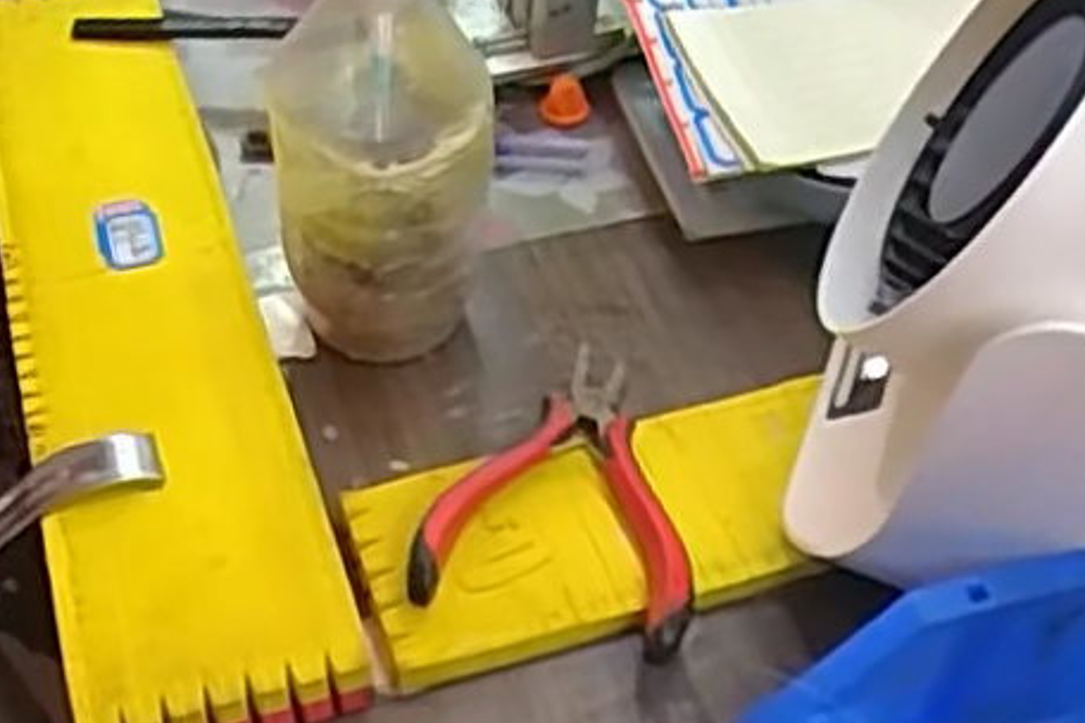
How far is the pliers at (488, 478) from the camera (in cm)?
45.8
